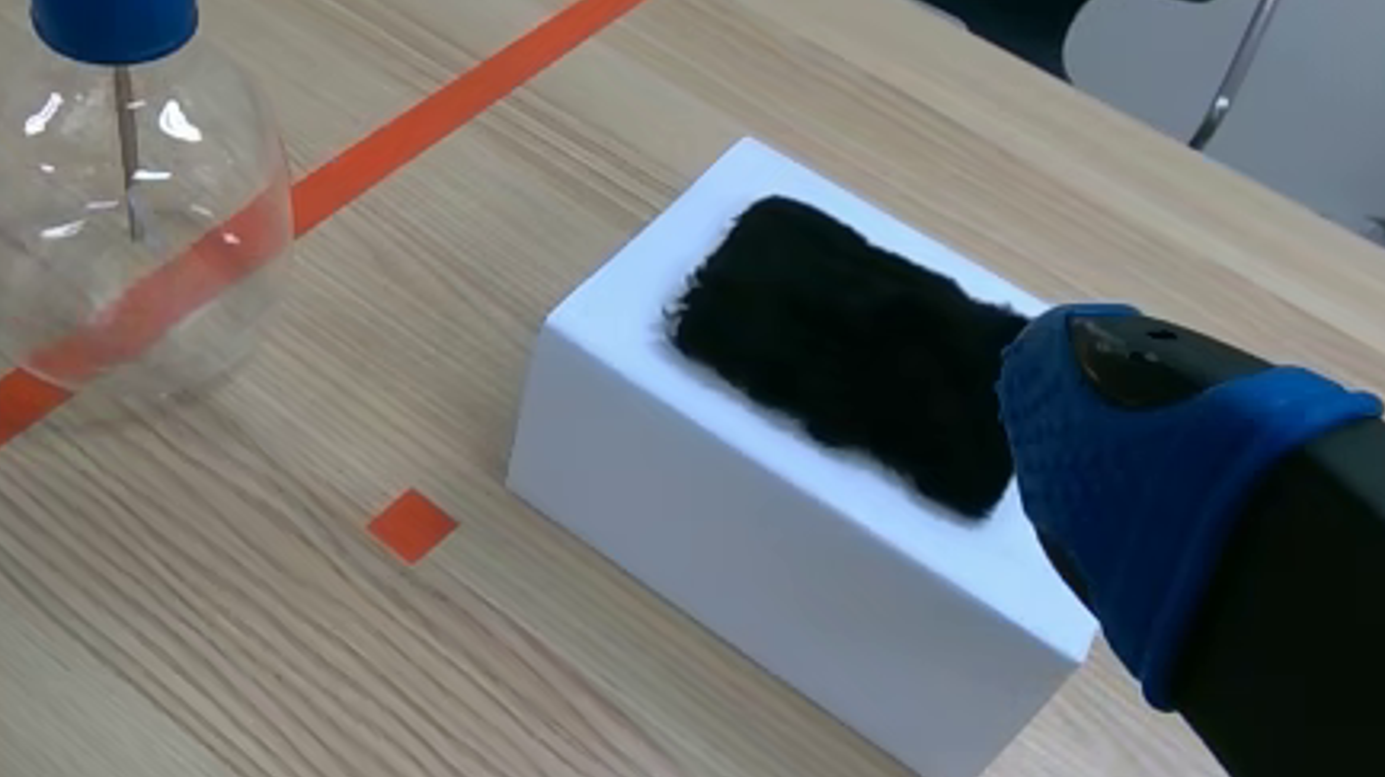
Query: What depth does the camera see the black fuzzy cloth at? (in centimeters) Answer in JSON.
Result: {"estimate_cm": 33.2}
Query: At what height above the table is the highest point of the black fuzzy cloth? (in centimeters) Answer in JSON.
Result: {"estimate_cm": 8.9}
